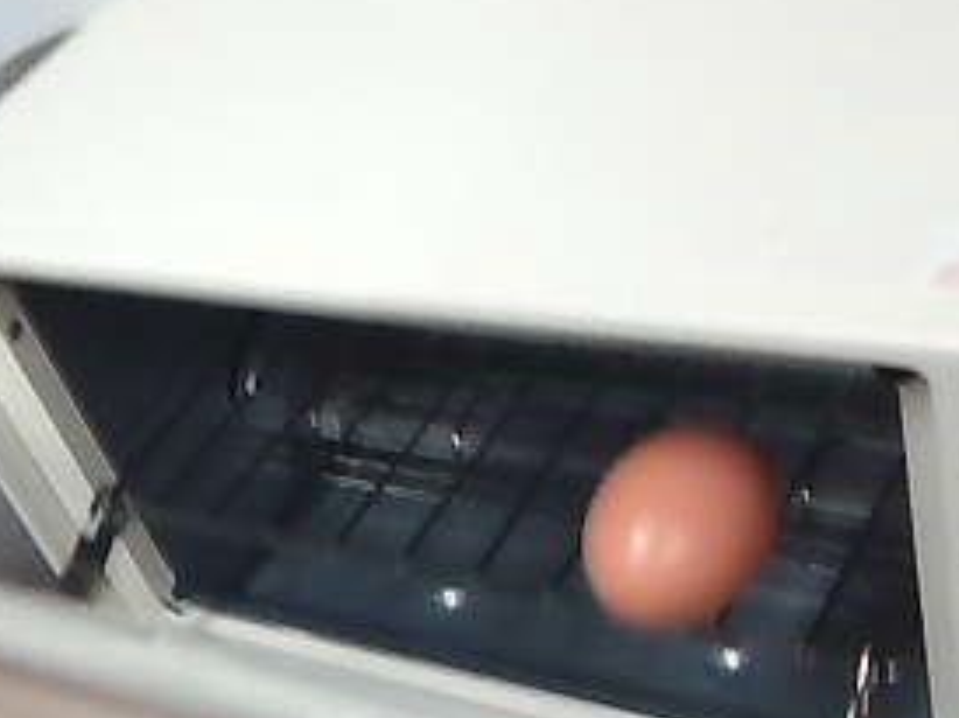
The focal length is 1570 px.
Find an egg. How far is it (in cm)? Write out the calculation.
Pixel: (684, 520)
Opposite edges: (602, 601), (753, 450)
Size in pixels = sqrt((753 - 602)^2 + (601 - 450)^2) = 214 px
True size ≈ 5.0 cm
Depth = focal length * true size / size in pixels = 1570 * 5.0 / 214 = 36.7 cm
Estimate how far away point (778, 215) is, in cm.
31.3
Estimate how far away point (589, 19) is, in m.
0.39
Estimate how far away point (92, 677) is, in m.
0.37
